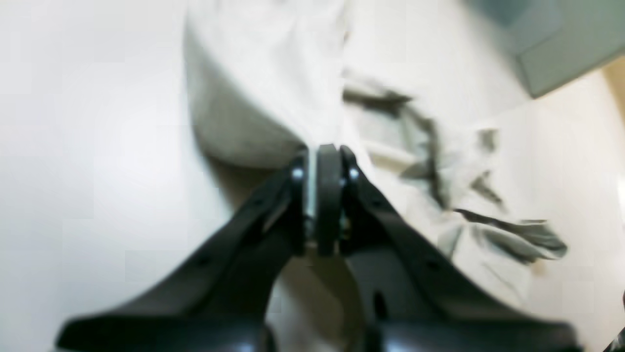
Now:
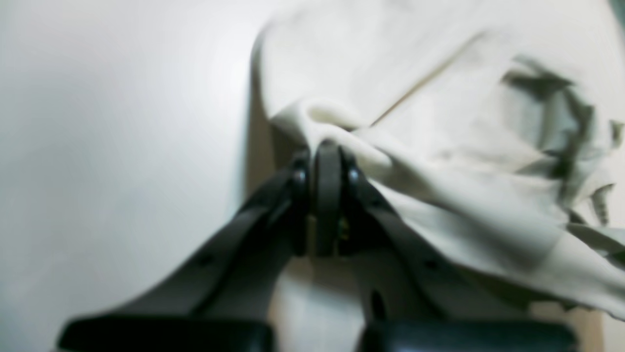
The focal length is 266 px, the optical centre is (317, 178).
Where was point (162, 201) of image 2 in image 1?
out of view
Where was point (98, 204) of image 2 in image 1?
out of view
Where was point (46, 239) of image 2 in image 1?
out of view
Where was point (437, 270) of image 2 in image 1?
on the gripper
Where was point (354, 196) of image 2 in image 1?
on the gripper
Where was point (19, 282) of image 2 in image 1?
out of view
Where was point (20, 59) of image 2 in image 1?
out of view
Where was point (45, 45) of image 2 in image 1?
out of view
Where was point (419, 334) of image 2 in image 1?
on the gripper
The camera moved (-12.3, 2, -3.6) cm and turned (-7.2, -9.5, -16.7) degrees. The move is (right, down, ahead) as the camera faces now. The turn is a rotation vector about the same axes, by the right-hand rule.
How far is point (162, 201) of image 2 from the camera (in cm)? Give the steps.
Match in image 1: out of view, so can't triangulate
Depth: about 16.0 cm
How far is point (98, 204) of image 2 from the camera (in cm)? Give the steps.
Match in image 1: out of view, so can't triangulate
Depth: about 14.9 cm
